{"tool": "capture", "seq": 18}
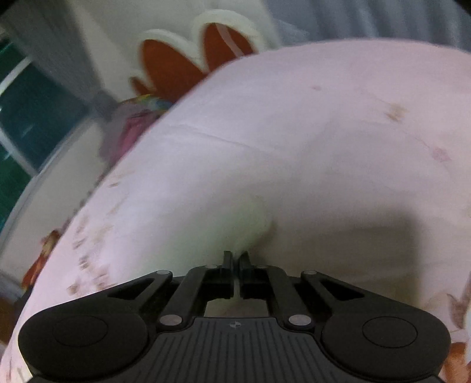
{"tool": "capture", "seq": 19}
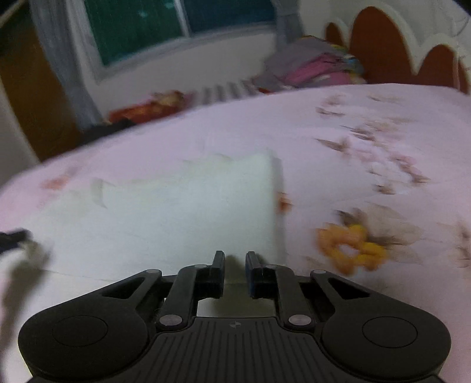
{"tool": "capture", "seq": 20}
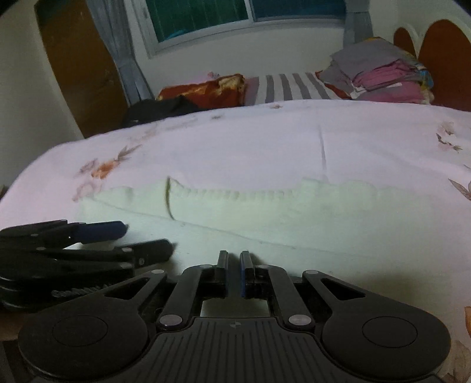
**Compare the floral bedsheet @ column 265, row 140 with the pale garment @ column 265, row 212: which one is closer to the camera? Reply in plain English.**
Between the floral bedsheet @ column 265, row 140 and the pale garment @ column 265, row 212, the one closer to the camera is the pale garment.

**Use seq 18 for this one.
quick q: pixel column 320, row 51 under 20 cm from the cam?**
no

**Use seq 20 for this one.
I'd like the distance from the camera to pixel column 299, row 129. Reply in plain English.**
Relative to the camera, pixel column 299, row 129 sits at a depth of 27.8 cm.

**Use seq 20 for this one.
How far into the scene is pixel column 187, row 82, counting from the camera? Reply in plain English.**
Looking through the camera, pixel column 187, row 82 is about 161.8 cm away.

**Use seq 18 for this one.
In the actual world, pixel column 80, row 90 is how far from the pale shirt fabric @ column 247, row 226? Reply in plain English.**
distance from pixel column 80, row 90 to the pale shirt fabric @ column 247, row 226 is roughly 191.0 cm

